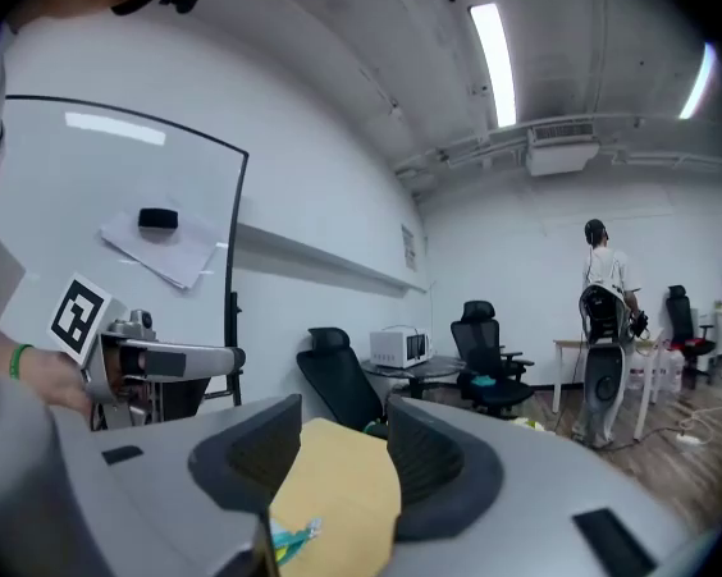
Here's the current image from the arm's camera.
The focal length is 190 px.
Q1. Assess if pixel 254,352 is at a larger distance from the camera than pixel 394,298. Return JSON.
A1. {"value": false}

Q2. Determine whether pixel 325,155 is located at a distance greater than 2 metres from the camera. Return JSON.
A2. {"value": false}

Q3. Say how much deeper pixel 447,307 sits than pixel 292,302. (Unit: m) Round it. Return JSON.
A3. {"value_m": 1.6}

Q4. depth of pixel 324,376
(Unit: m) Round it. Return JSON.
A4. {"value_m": 0.9}

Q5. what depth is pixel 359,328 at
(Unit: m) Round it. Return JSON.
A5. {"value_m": 1.6}

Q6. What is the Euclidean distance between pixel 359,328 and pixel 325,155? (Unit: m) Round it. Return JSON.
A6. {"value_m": 1.4}

